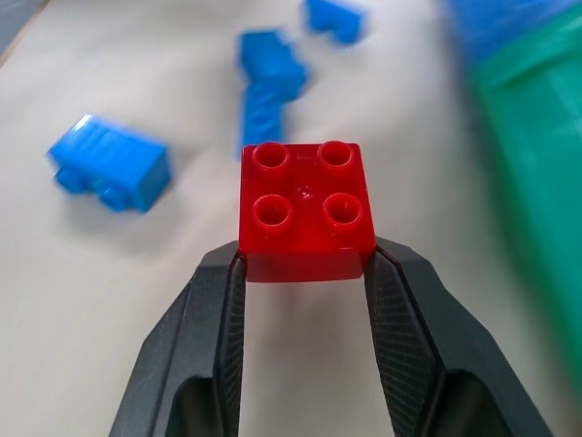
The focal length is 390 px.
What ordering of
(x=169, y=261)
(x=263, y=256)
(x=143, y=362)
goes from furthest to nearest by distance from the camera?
(x=169, y=261) > (x=263, y=256) > (x=143, y=362)

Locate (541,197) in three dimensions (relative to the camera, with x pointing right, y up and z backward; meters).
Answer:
(0.073, 0.006, -0.112)

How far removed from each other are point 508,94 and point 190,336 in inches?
5.03

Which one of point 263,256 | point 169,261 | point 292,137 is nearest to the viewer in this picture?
point 263,256

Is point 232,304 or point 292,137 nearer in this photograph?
point 232,304

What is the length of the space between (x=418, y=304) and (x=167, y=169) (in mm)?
98

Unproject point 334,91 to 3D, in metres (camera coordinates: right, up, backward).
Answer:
(0.020, 0.058, -0.177)

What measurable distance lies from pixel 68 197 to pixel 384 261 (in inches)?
4.30

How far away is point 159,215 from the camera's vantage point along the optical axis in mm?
131

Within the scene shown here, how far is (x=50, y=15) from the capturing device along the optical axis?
179mm

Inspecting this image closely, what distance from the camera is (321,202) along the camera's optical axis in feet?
0.309

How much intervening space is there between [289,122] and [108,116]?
2.86 inches

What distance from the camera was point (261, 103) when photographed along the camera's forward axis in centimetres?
15.1

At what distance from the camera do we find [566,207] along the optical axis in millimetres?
106

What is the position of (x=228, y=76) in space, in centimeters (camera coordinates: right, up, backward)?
(-2.8, 6.4, -17.4)

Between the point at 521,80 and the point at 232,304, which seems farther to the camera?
the point at 521,80

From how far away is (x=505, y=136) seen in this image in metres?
0.127

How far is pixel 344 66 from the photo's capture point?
18.8cm

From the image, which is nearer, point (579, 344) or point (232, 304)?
point (232, 304)

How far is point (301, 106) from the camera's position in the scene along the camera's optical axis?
0.169 meters

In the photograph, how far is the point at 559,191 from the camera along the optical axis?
0.358ft

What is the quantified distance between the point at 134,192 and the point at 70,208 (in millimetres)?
28

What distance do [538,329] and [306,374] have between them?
7.4cm
